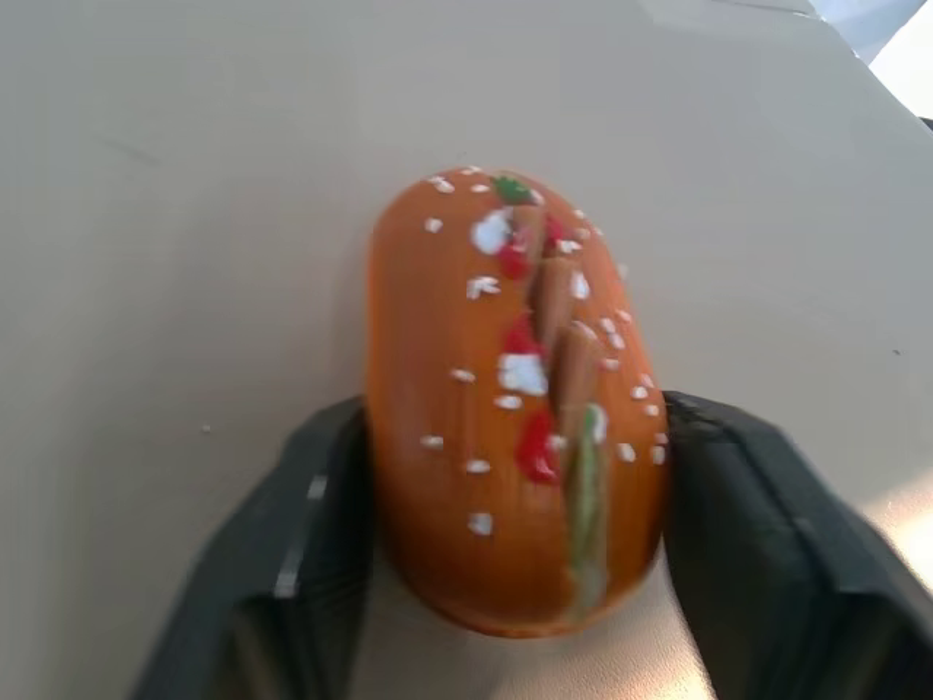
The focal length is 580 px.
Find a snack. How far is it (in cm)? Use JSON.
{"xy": [516, 401], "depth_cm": 7.3}
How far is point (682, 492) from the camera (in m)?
0.082
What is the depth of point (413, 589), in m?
0.080
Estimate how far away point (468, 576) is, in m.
0.071
